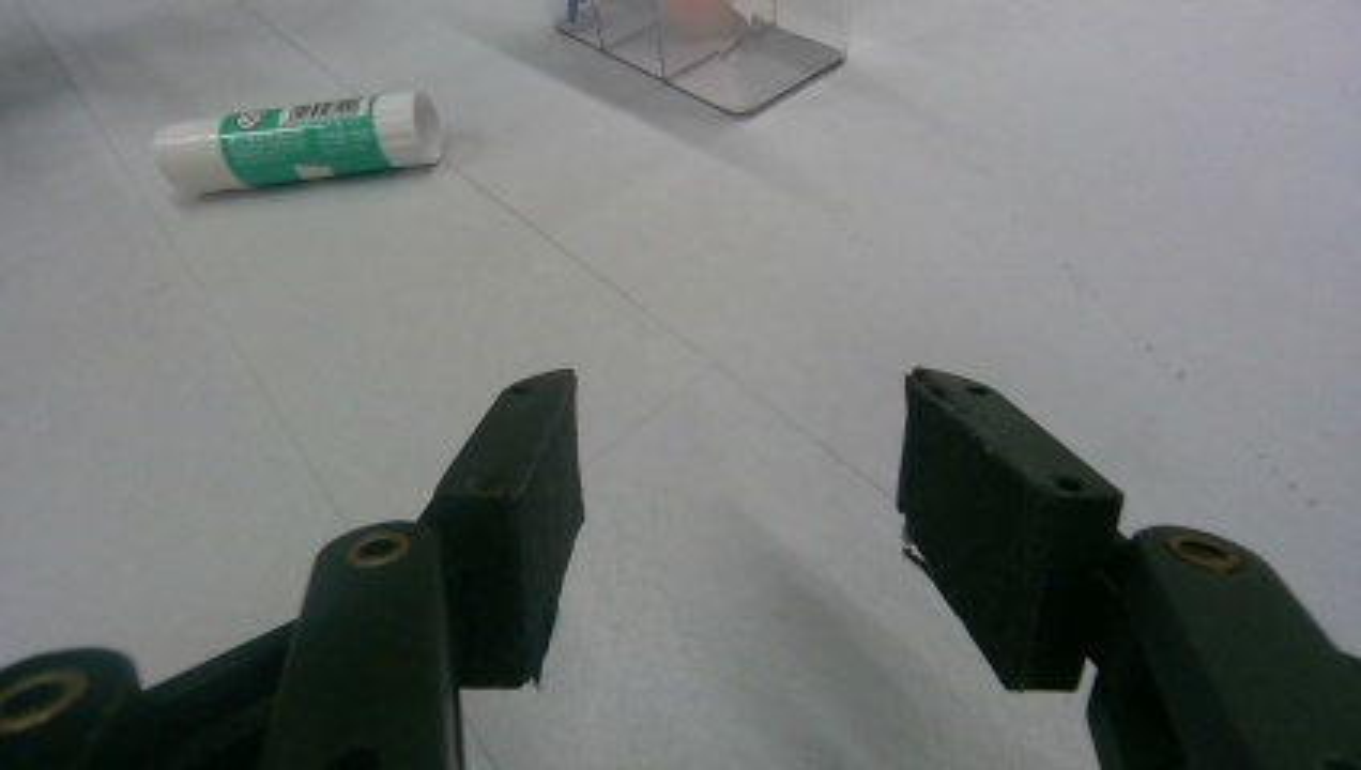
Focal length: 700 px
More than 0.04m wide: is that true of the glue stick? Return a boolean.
False
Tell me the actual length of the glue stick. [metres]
0.100m
